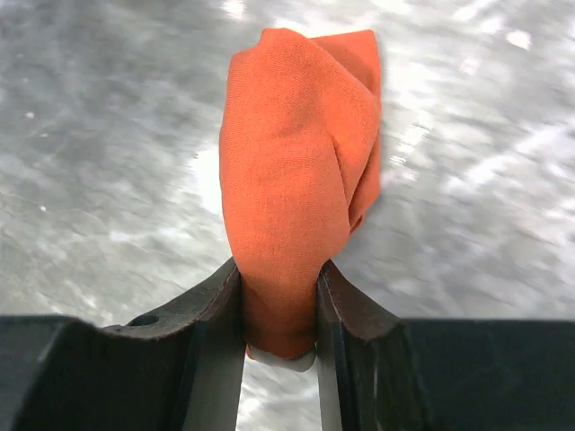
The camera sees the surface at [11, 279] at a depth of 18.3 centimetres.
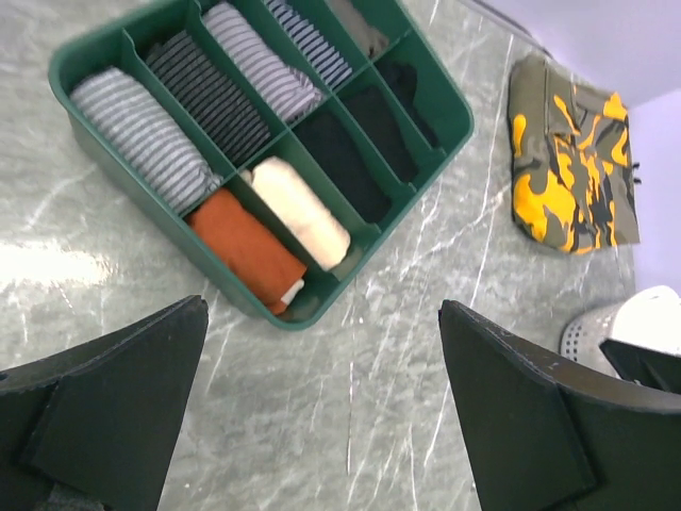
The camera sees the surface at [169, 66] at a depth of 29.8 centimetres.
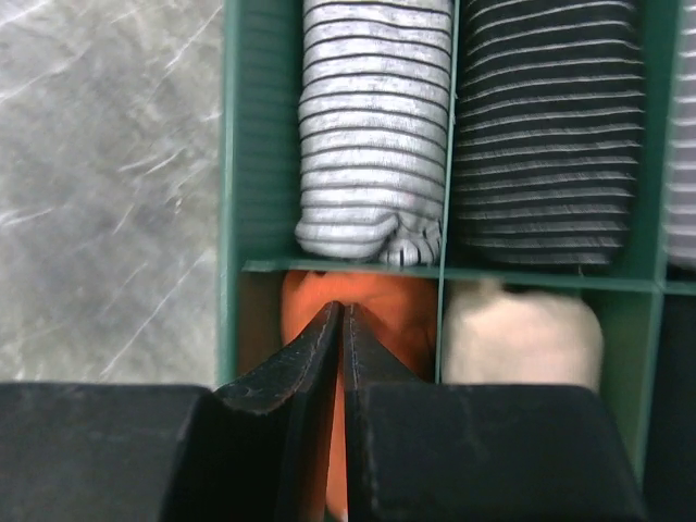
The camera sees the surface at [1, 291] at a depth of 24.9 centimetres.
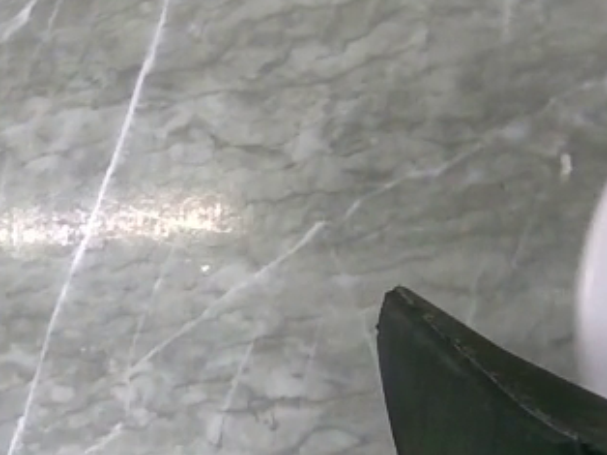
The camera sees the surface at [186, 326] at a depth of 27.8 centimetres.
